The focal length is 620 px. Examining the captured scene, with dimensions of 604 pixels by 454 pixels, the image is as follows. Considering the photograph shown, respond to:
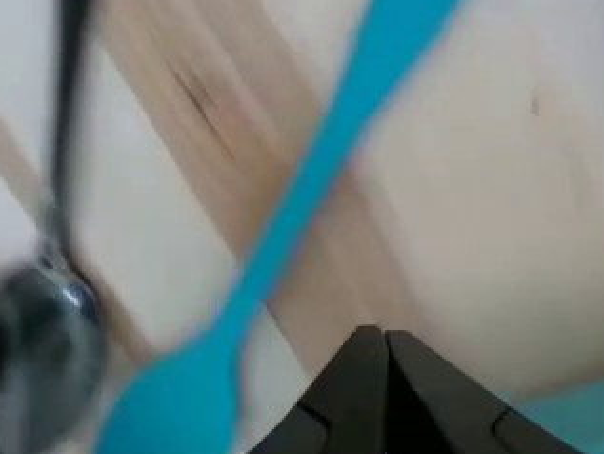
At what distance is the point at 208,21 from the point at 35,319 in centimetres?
8.9

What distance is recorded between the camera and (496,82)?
0.474 feet

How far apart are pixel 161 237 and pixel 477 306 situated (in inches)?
3.36

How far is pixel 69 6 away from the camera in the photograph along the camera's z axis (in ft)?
0.50

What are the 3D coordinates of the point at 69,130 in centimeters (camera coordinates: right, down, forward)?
(-5.9, -2.4, 16.0)

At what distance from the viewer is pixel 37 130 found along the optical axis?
162mm

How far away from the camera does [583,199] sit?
0.15 meters

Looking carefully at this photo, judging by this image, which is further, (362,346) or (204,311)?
(204,311)

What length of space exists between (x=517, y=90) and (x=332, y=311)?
0.237 ft

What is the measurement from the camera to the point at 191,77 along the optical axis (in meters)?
0.15

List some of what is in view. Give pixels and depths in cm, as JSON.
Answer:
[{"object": "light-blue spoon", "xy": [288, 229], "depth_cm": 16.1}]

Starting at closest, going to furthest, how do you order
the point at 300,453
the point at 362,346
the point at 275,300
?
1. the point at 300,453
2. the point at 362,346
3. the point at 275,300

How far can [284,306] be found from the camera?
6.59 inches

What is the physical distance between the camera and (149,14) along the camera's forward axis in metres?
0.15

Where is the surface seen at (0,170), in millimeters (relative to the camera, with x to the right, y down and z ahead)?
(-79, -15, 167)

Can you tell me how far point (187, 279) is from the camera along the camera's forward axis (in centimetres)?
16.9

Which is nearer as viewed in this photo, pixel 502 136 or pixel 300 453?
pixel 300 453

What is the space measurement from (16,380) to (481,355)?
12.2 cm
